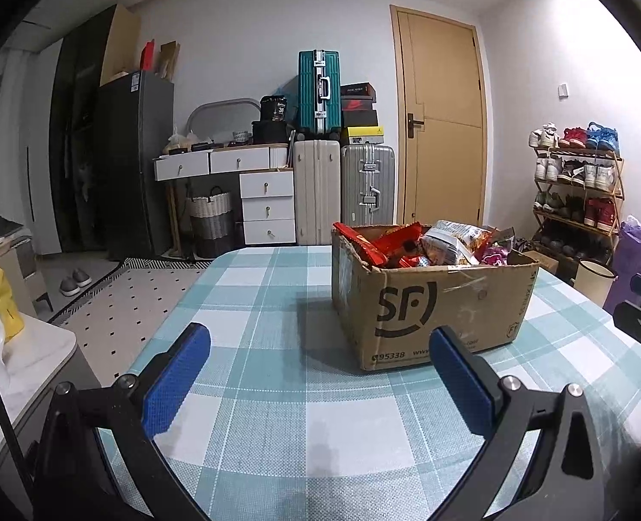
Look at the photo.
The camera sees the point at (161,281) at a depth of 140.9 cm.
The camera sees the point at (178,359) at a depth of 7.8 cm.
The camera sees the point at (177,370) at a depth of 7.6 cm.
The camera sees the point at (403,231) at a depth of 28.3 cm.
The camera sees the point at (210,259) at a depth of 175.5 cm.
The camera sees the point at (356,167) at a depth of 157.8 cm.
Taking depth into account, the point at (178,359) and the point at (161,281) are 162.4 cm apart.
